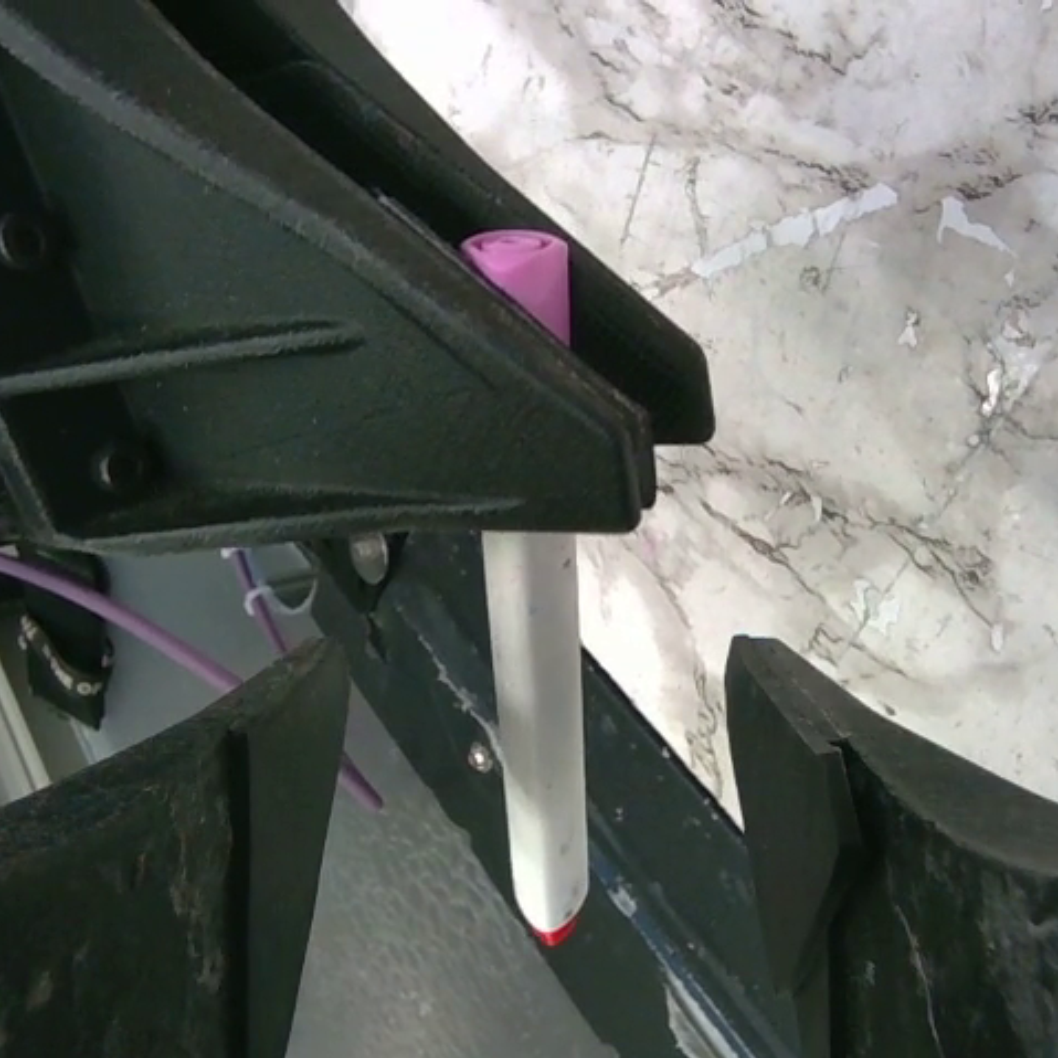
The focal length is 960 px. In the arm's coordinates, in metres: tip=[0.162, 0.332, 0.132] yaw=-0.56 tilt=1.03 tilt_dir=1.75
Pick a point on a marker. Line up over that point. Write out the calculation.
Marker: pixel (520, 259)
Going straight down, the gripper lands at: (927, 546)
Error right in the picture ≈ 0.026 m, ignoring height (the point only appears left of the landing spot because of the viewpoint)
Error up in the picture ≈ 0.056 m
Picture right, in the arm's axes = (cos(yaw), sin(yaw)) = (cos(-0.56), sin(-0.56)) = (0.847, -0.531)
Picture up, in the arm's axes = (-sin(yaw), cos(yaw)) = (0.531, 0.847)
Move = error right × picture right + error up × picture up = 0.026 × (0.847, -0.531) + 0.056 × (0.531, 0.847) = (0.052, 0.034) m
Goal = tip + move = (0.162, 0.332) + (0.052, 0.034) = (0.214, 0.366) m
Length of the move = √(0.052² + 0.034²) = 0.062 m
Lined up before the move (within 0.02 m)? 0.062 ≥ 0.02, so no
